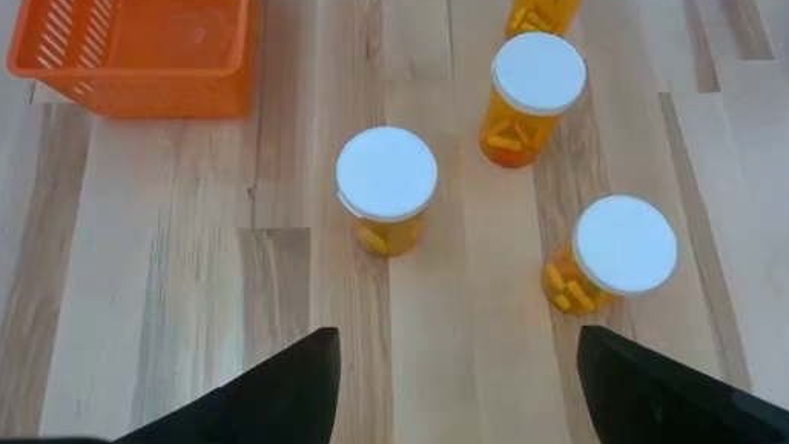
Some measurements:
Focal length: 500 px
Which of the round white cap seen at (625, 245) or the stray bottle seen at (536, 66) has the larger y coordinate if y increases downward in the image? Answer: the round white cap
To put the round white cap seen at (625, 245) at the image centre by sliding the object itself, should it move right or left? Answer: left
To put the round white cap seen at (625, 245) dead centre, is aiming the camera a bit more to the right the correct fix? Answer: yes
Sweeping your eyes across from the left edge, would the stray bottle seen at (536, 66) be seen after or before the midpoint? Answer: after
